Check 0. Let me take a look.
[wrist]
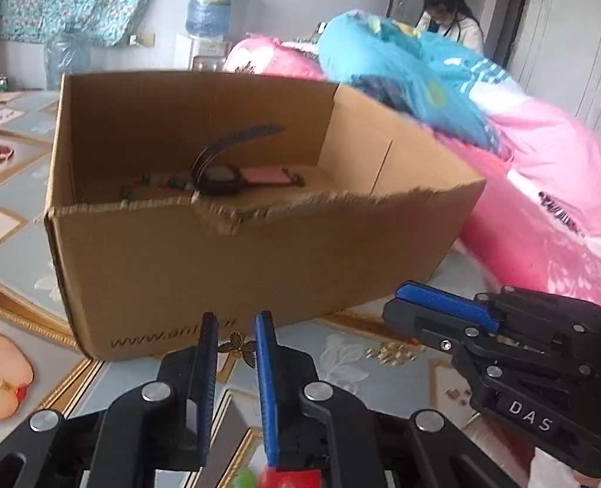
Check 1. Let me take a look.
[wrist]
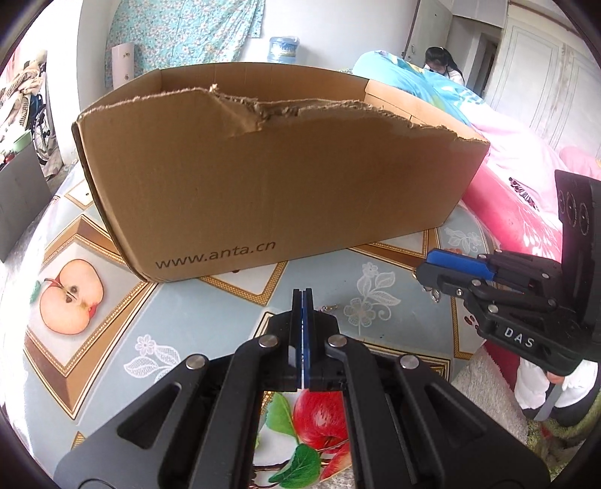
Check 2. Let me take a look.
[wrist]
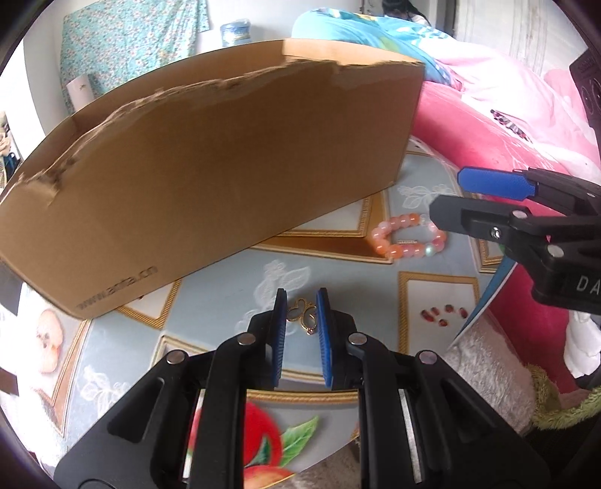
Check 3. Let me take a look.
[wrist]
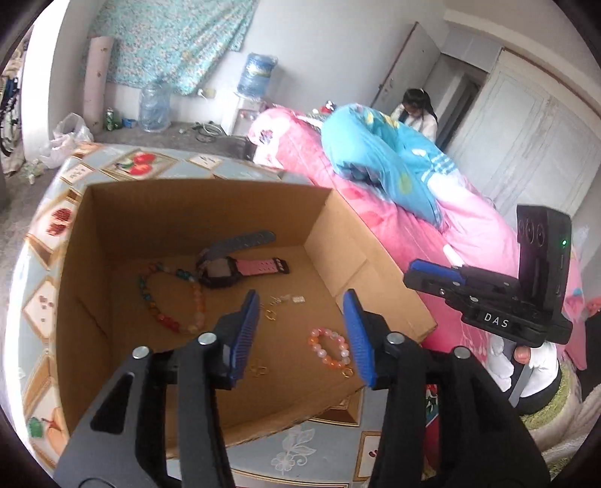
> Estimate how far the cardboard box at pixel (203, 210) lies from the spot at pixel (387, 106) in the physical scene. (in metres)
2.74 metres
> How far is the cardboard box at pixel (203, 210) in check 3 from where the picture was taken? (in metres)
0.24 metres
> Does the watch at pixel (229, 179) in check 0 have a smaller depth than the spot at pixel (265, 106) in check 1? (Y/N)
N
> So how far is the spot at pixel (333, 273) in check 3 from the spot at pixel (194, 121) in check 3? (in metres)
2.04 metres
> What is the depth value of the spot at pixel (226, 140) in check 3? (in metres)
1.69 metres
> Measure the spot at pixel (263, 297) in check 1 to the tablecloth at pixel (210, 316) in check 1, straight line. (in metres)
0.04 metres
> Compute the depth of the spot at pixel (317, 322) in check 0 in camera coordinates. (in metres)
0.26 metres
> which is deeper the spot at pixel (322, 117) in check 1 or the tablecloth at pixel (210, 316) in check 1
the tablecloth at pixel (210, 316) in check 1
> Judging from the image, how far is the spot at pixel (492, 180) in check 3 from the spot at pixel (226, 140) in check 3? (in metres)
2.72 metres
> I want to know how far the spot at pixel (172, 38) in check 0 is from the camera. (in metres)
1.81 metres
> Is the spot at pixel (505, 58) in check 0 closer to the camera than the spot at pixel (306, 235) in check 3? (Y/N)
N
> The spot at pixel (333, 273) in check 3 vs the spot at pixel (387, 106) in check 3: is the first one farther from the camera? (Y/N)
N
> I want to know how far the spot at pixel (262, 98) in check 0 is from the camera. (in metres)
0.36 metres
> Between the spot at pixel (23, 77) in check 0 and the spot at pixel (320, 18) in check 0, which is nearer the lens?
the spot at pixel (23, 77) in check 0
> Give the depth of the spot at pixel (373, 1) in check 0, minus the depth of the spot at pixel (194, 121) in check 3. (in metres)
0.46 metres
